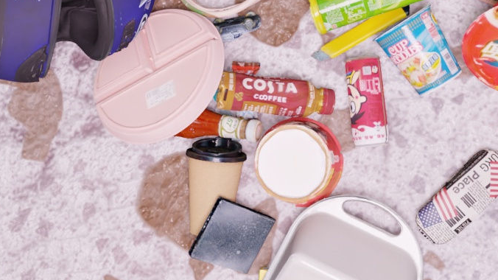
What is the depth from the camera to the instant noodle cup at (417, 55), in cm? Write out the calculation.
Edges: (401, 20), (440, 85)
Actual span across the line of sight ≈ 11.0 cm
Span in the image = √((440 - 401)² + (85 - 20)²) = 76 px
Focal length ≈ 680 px
Depth = focal length × actual span / span in the image = 680 × 11.0 / 76 = 98.4 cm
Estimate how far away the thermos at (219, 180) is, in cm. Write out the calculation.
Edges: (193, 142), (197, 235)
Actual span across the line of sight ≈ 14.1 cm
Span in the image = √((197 - 193)² + (235 - 142)²) = 93 px
Depth = focal length × actual span / span in the image = 680 × 14.1 / 93 = 103.1 cm
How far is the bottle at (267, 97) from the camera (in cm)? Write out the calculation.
Edges: (217, 90), (335, 103)
Actual span across the line of sight ≈ 17.8 cm
Span in the image = √((335 - 217)² + (103 - 90)²) = 119 px
Depth = focal length × actual span / span in the image = 680 × 17.8 / 119 = 101.7 cm
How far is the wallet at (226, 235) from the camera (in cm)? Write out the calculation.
Edges: (247, 207), (215, 265)
Actual span across the line of sight ≈ 9.9 cm
Span in the image = √((247 - 215)² + (265 - 207)²) = 66 px
Depth = focal length × actual span / span in the image = 680 × 9.9 / 66 = 102.0 cm
